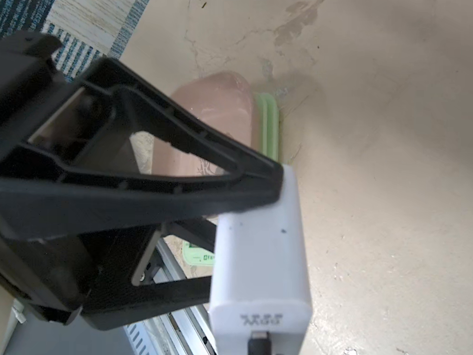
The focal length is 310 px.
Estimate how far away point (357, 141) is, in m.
0.309
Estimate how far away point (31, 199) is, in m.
0.081
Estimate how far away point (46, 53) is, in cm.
10.9
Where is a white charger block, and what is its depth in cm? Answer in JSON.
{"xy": [260, 295], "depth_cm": 8.2}
